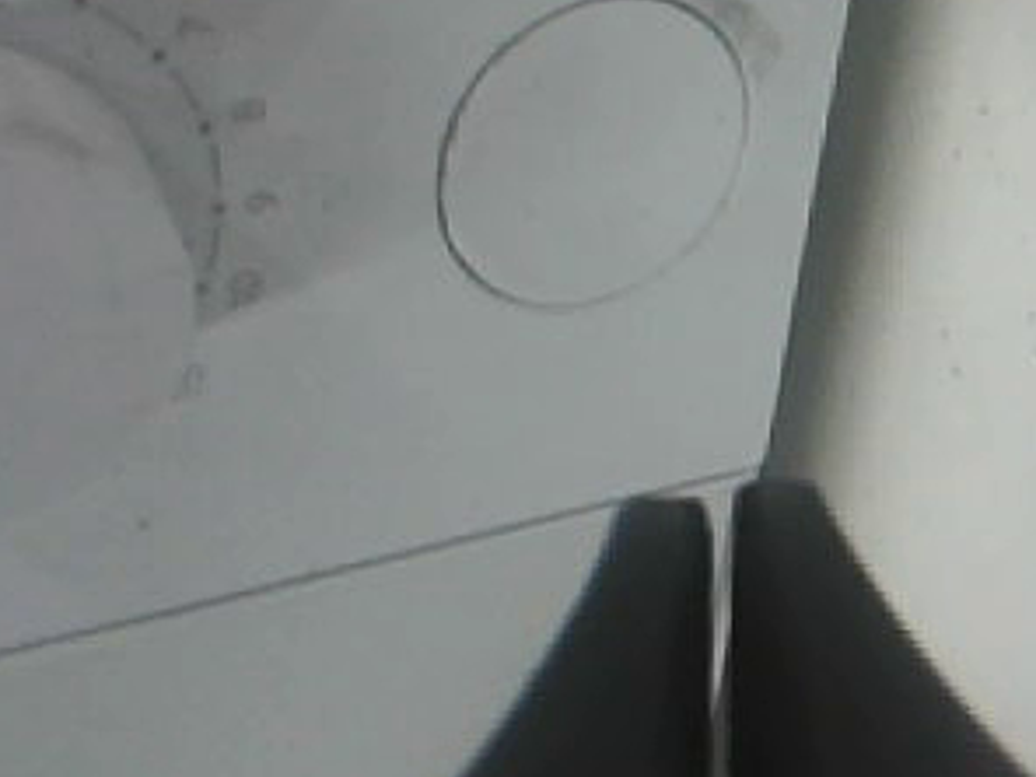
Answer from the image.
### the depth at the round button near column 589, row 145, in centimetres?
The round button near column 589, row 145 lies at roughly 17.5 centimetres from the camera.

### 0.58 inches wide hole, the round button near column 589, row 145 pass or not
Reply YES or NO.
NO

